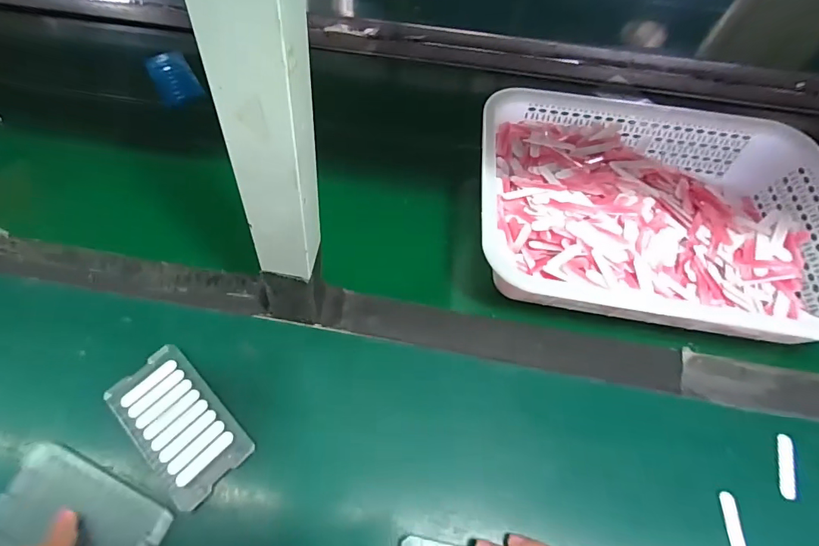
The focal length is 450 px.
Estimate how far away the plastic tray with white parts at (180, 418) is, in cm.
37.8
